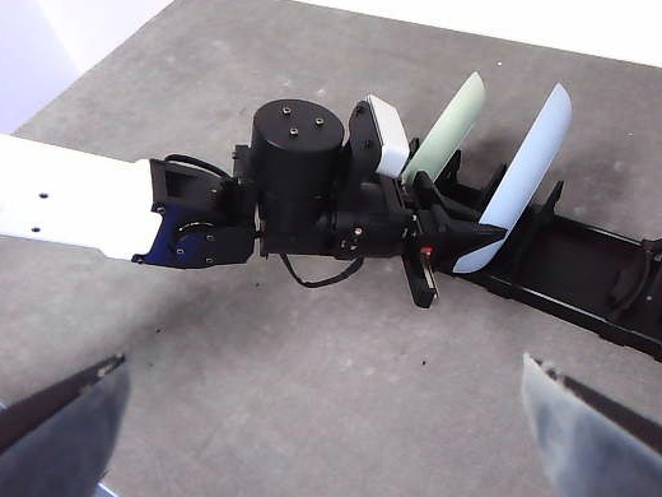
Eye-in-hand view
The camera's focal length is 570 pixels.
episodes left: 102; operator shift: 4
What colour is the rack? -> The rack is black.
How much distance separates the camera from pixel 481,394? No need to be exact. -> Approximately 0.53 m.
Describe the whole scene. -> A robot arm with a white link and black joints extends from the left across a mottled grey surface. Its gripper is at a black rack on the right, where a pale green plate and a pale blue plate stand on edge. Two blurry gripper fingers poke into view at the bottom corners.
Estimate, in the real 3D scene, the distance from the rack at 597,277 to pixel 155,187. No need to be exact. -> Approximately 0.44 m.
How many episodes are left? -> 102 episodes
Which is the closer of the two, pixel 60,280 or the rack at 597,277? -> The rack at 597,277.
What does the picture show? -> A black and white robot arm reaches its gripper toward two pale plates standing upright in a black rack on a grey surface.
